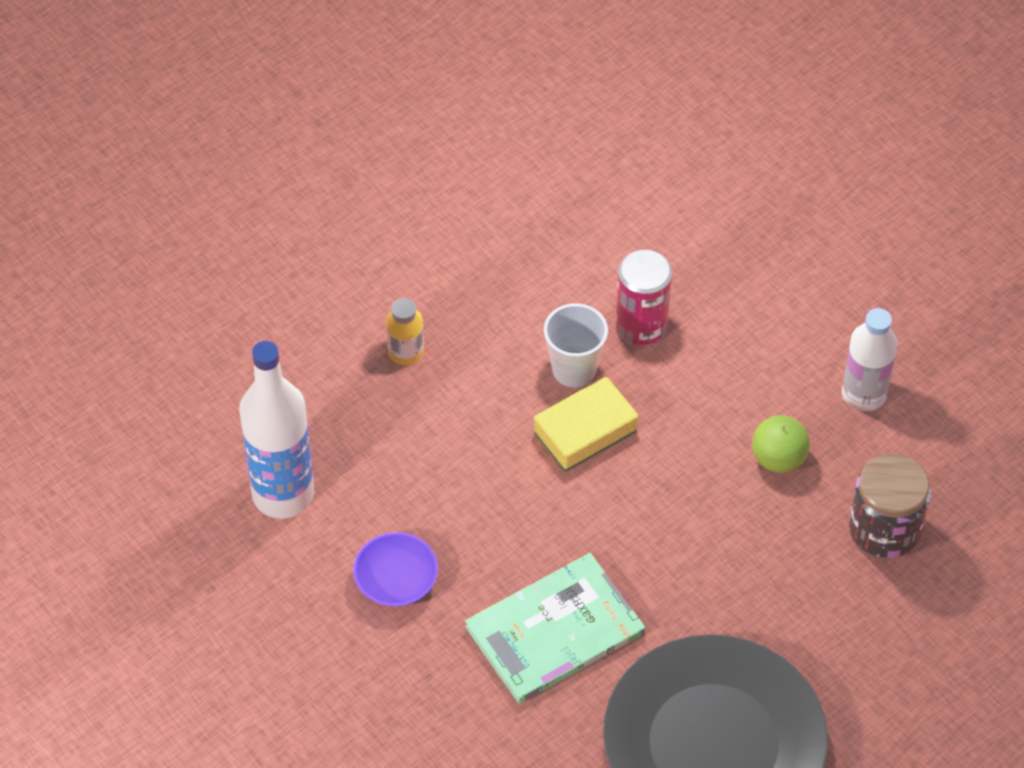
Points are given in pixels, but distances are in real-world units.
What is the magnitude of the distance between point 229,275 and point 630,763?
855 mm

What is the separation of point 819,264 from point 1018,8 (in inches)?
20.91

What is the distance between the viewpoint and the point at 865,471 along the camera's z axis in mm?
3219

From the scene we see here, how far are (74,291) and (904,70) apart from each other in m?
1.151

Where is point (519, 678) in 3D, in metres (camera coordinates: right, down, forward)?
(0.009, 0.341, 3.169)

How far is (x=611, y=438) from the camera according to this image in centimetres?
334.8

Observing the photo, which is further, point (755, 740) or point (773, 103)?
point (773, 103)

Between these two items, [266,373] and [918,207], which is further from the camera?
[918,207]

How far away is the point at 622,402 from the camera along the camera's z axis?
335.7 centimetres

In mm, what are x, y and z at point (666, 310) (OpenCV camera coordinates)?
(192, -92, 3408)

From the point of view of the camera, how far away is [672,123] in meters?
3.650

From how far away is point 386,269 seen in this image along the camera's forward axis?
351.4 cm

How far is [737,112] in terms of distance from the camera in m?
3.660

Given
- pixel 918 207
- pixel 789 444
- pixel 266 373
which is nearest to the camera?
pixel 266 373

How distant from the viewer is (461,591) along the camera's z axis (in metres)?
3.251

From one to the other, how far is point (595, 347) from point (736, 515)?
282mm

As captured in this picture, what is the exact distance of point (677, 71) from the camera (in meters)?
3.700
